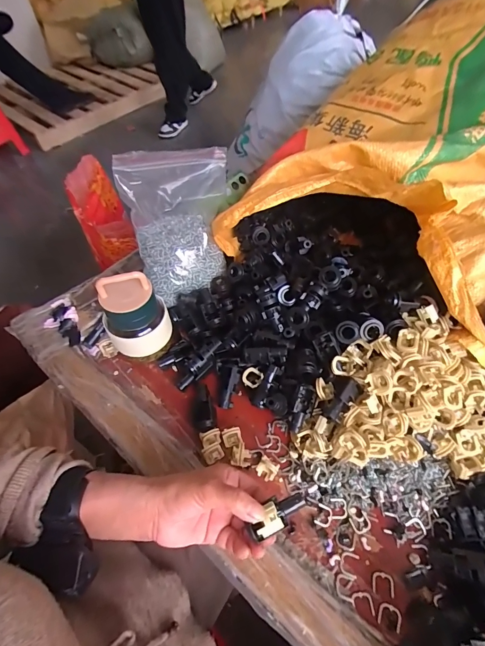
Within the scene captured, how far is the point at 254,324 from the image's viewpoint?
1.426ft

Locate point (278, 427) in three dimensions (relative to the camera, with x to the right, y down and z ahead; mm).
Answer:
(43, 124, 399)

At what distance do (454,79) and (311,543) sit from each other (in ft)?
2.239

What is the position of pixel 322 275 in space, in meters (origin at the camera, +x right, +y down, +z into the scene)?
(0.102, -0.062, 0.426)

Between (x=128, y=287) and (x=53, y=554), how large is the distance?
25.7cm

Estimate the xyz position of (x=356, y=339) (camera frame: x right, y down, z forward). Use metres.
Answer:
(0.132, 0.018, 0.388)

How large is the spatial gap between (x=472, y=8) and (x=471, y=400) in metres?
0.656

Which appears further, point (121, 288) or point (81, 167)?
point (81, 167)

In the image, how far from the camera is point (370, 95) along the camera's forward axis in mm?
554

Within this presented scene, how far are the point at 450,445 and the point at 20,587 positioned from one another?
0.385 metres

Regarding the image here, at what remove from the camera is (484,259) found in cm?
37.2

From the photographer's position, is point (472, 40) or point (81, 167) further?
point (81, 167)

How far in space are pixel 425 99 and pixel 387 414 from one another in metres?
0.500

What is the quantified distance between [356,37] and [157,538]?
46.66 inches

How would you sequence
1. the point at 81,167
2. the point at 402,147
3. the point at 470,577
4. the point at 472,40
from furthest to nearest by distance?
the point at 81,167, the point at 472,40, the point at 402,147, the point at 470,577

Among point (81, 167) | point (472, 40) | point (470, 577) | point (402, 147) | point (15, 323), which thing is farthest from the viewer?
point (81, 167)

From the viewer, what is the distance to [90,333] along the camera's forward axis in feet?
1.501

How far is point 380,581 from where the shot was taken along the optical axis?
0.317 m

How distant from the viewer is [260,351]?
41.1cm

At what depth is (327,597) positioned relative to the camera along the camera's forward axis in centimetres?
30.3

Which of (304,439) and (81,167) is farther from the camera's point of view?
(81,167)

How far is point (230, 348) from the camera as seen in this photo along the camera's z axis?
0.429 metres

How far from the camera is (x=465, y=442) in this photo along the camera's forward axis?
359mm
